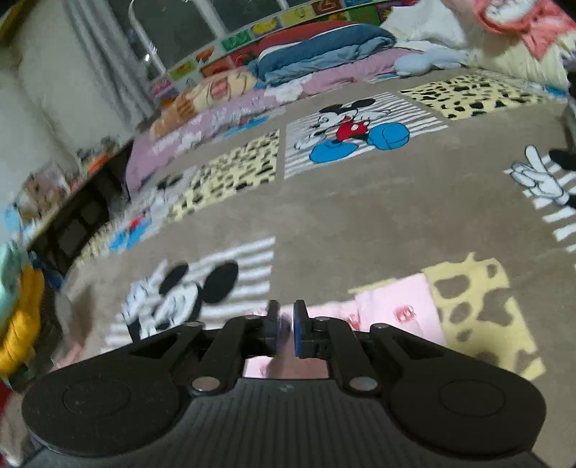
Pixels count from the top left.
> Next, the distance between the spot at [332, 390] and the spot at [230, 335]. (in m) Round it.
0.04 m
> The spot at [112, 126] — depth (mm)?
1369 mm
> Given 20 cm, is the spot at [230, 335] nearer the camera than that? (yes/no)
yes
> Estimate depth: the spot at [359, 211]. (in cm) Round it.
30 cm
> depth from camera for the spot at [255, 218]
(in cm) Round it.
38 cm
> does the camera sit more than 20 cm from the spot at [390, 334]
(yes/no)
no
